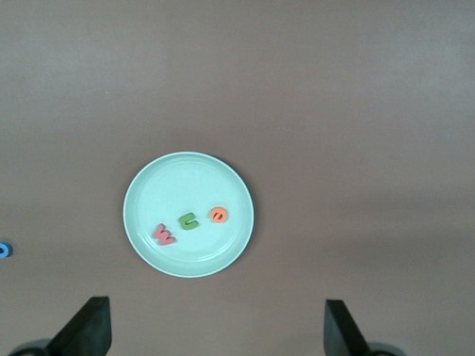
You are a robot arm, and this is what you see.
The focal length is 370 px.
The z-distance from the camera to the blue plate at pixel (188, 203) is 57 cm.
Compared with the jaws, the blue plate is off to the left.
